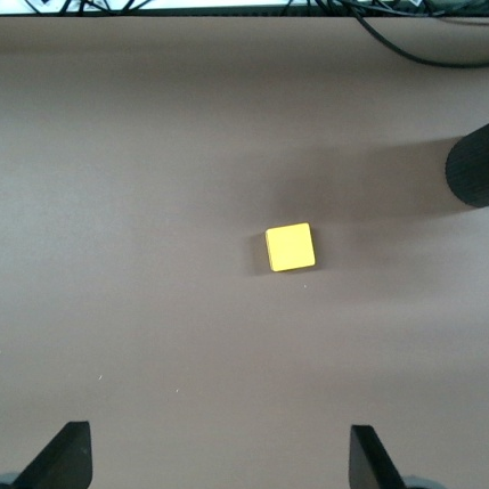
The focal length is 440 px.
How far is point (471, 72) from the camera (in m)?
0.562
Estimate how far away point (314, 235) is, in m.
0.565
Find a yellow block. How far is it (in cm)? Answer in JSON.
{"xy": [290, 245], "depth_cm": 51.2}
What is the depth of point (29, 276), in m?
0.557
